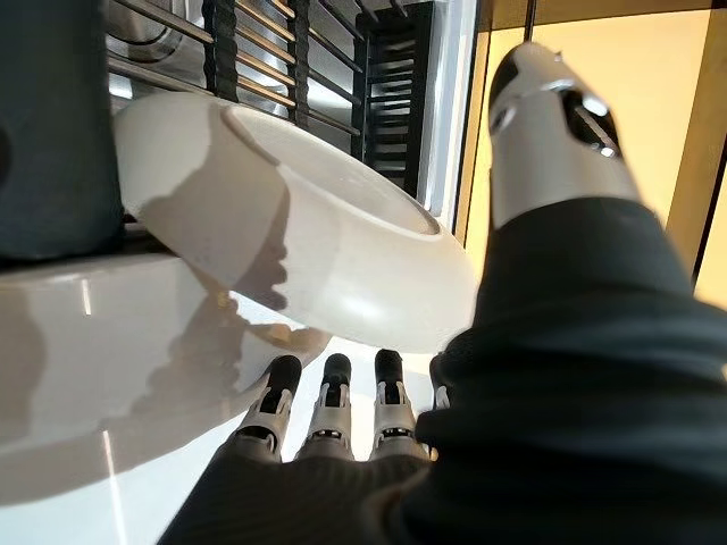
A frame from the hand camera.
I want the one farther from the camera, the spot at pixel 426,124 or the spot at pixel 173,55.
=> Measured from the camera, the farther of the spot at pixel 426,124 and the spot at pixel 173,55 is the spot at pixel 426,124.
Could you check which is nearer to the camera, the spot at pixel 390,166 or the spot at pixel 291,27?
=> The spot at pixel 390,166 and the spot at pixel 291,27 differ in depth, and the closer of them is the spot at pixel 291,27.
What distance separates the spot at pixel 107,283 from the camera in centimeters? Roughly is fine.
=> The spot at pixel 107,283 is at a depth of 9 centimetres.
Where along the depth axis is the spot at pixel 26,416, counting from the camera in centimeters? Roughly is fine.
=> The range from the camera to the spot at pixel 26,416 is 8 centimetres.
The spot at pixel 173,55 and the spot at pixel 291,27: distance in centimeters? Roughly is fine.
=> Between the spot at pixel 173,55 and the spot at pixel 291,27, the distance is 11 centimetres.
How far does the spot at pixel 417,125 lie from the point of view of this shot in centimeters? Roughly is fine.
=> The camera's distance to the spot at pixel 417,125 comes out to 36 centimetres.
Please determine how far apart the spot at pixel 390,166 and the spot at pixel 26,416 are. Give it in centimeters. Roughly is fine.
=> The distance of the spot at pixel 390,166 from the spot at pixel 26,416 is about 35 centimetres.
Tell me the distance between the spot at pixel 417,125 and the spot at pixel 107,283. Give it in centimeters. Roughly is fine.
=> Straight-line distance, the spot at pixel 417,125 to the spot at pixel 107,283: 34 centimetres.
